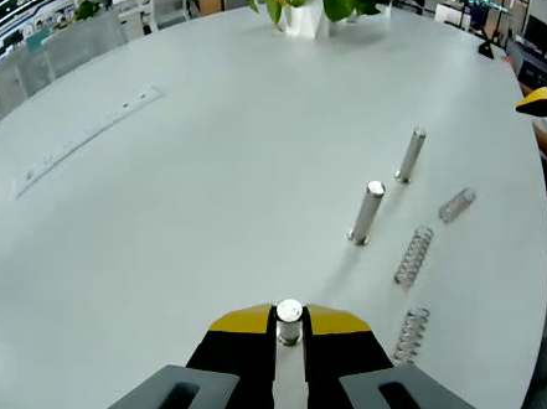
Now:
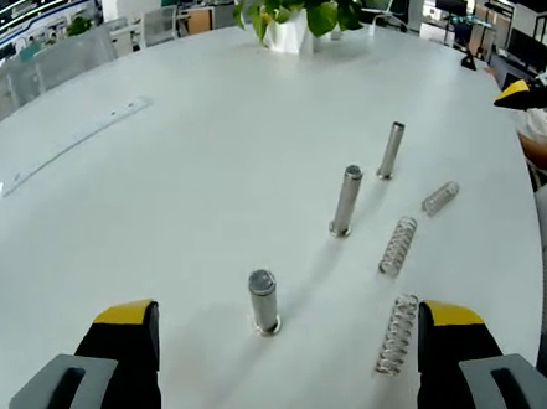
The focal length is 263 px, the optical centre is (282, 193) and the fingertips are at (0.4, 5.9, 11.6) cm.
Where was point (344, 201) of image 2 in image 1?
[364, 214]
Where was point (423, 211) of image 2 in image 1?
[439, 218]
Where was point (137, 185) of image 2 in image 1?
[152, 187]
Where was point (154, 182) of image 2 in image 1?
[170, 184]
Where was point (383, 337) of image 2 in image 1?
[395, 348]
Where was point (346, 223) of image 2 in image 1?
[365, 233]
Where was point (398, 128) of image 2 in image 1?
[419, 136]
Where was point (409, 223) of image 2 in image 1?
[426, 234]
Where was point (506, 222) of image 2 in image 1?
[518, 232]
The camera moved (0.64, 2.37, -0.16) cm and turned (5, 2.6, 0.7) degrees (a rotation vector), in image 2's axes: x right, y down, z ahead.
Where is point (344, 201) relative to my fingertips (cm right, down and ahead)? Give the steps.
Same point in image 1: (364, 214)
Lens distortion: small
With the camera's turn undone = (364, 214) rotated by (-5, -2.6, -0.7) degrees = (352, 236)
Parallax in y = 236 − 201 = 35 px
Pixels from centre = 236 − 193 = 43 px
Depth = (focal length × move down − pixels from centre × move ahead) / parallax = (263 × 2.37 − 43 × (-0.16)) / 35 = (623.31 − (-6.88)) / 35 = 630.19 / 35 = 18.0 cm
Right of the camera = (x − centre x) × depth / focal length = (344 − 282) × 18.0 / 263 = 4.2 cm
Down from the camera = (y − centre y) × depth / focal length = (201 − 193) × 18.0 / 263 = 0.5 cm
From the fingertips = (right, down, depth) − fingertips = (4.2, 0.5, 18.0) − (0.4, 5.9, 11.6) = (3.8, -5.4, 6.4) cm
Between the fingers? no
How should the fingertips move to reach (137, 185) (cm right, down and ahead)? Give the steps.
Same point in image 1: (152, 187)
Lens distortion: noticeable, but triangulation still works here
With the camera's turn undone = (152, 187) rotated by (-5, -2.6, -0.7) degrees = (137, 212)
Parallax in y = 212 − 185 = 27 px
Pixels from centre = 212 − 193 = 19 px
Depth = (focal length × move down − pixels from centre × move ahead) / parallax = (263 × 2.37 − 19 × (-0.16)) / 27 = (623.31 − (-3.04)) / 27 = 626.35 / 27 = 23.2 cm
Right of the camera ≈ -14.4 cm
Down from the camera ≈ -0.8 cm
From the fingertips = (right, down, depth) − fingertips = (-14.4, -0.8, 23.2) − (0.4, 5.9, 11.6) = (-14.8, -6.7, 11.6) cm
Between the fingers? no
